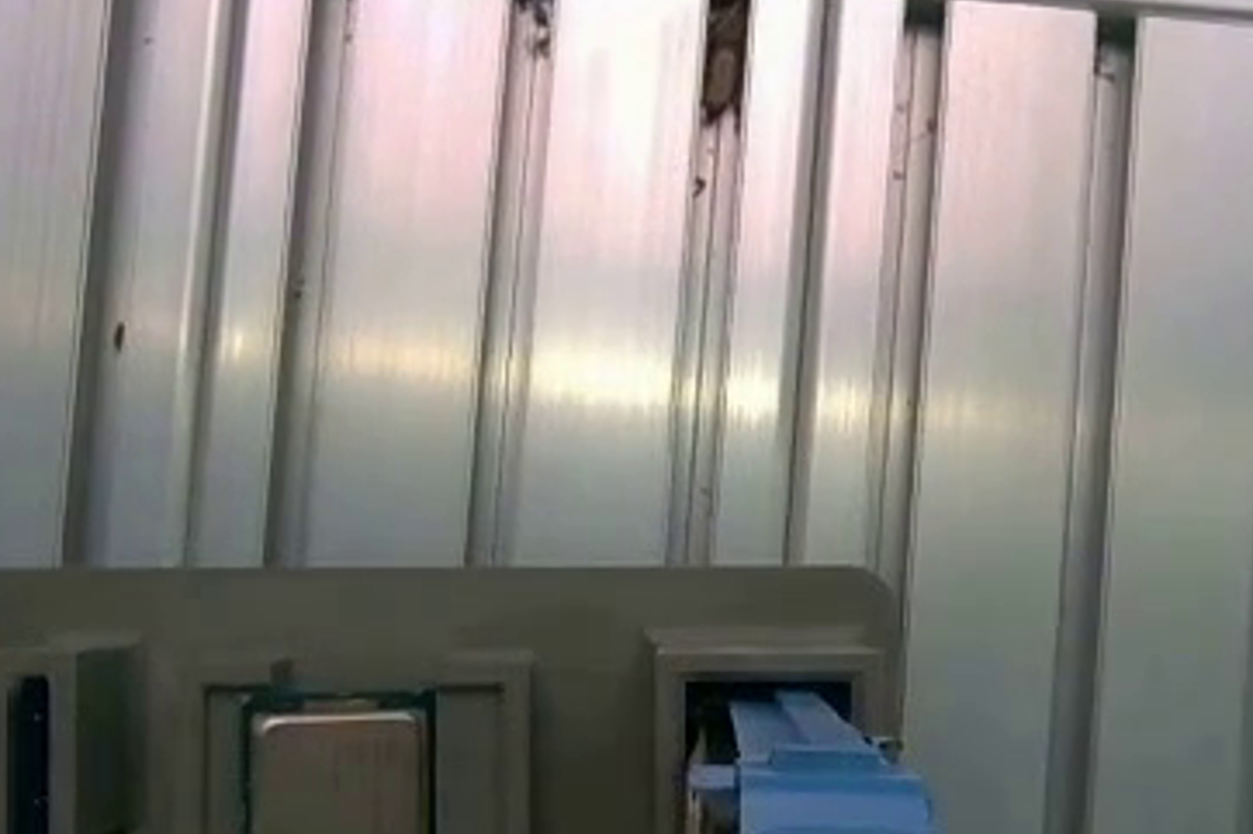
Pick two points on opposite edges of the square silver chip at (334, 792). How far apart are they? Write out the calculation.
Actual span ≈ 3.2 cm
Edges: (250, 792), (427, 792)
Apparent span = 427 − 250 = 177 px
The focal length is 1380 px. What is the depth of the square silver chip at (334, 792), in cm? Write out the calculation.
Depth = focal length × actual span ÷ apparent span = 1380 × 3.2 ÷ 177 = 24.9 cm
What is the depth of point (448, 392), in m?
0.275
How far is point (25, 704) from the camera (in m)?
0.237
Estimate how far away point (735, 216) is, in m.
0.280
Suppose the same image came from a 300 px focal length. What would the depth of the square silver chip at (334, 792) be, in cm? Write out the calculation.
Depth = focal length × actual span ÷ apparent span = 300 × 3.2 ÷ 177 = 5.4 cm
